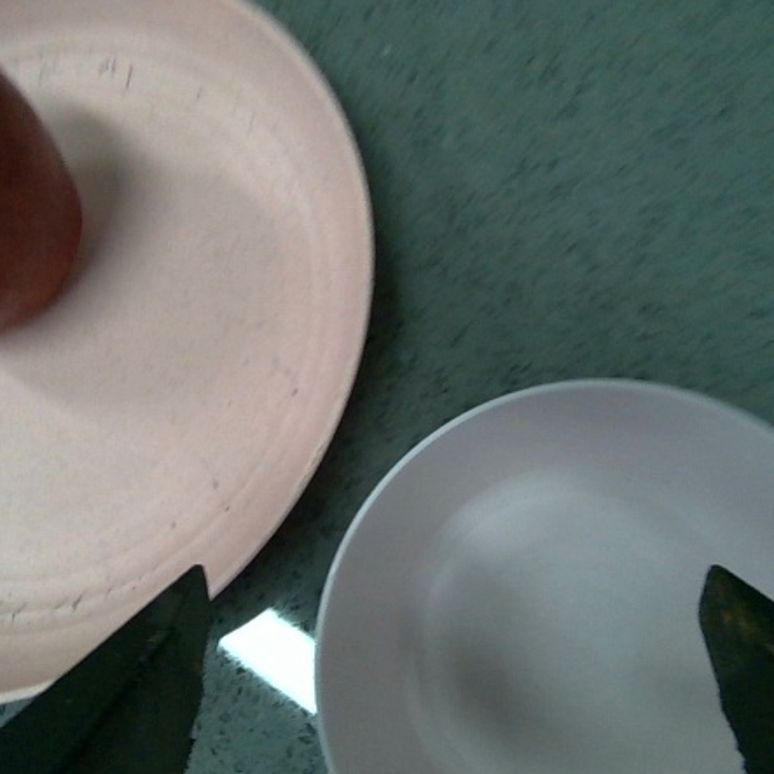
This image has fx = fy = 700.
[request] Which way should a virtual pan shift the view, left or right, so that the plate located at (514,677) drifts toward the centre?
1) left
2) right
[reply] 2
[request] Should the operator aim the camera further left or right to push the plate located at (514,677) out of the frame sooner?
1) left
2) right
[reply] 1
